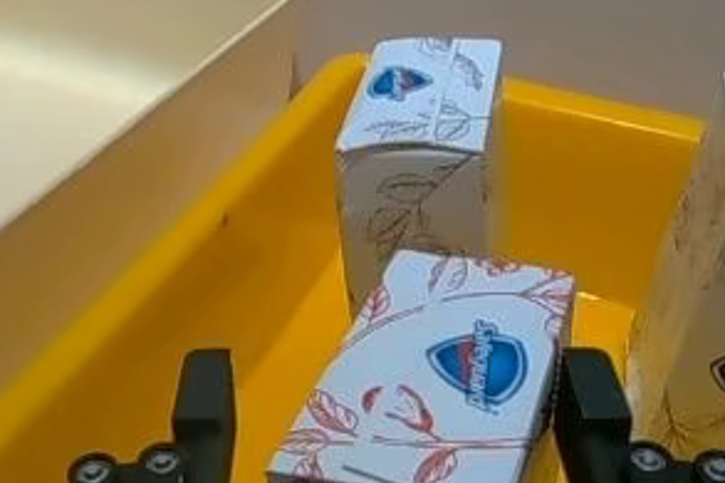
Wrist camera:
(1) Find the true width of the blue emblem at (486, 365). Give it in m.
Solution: 0.013 metres
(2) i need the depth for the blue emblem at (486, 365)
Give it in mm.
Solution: 158 millimetres
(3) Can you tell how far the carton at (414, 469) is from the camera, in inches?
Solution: 5.7 inches
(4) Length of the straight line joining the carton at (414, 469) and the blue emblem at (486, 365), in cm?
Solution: 2.2 centimetres
